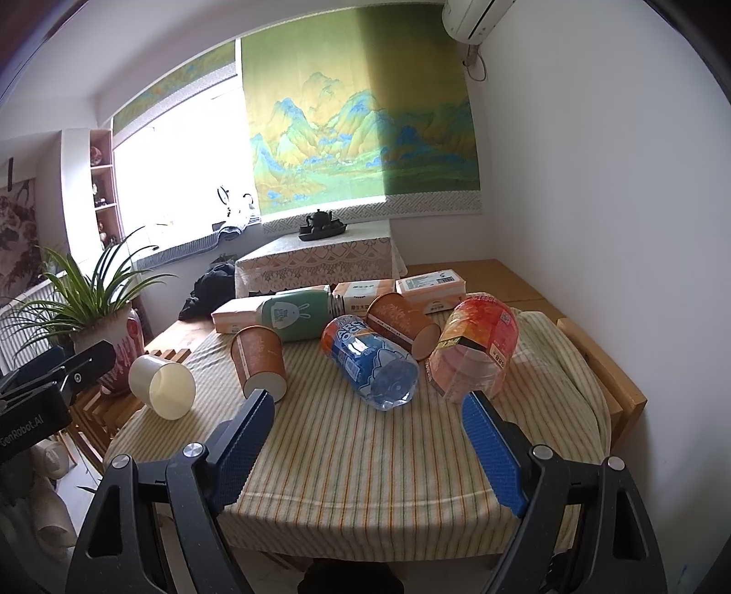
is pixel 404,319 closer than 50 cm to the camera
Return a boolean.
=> True
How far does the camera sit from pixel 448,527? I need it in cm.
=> Pixel 448,527 appears at a camera distance of 16.0 cm.
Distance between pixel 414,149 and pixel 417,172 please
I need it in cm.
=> The estimated distance from pixel 417,172 to pixel 414,149 is 15.2 cm.
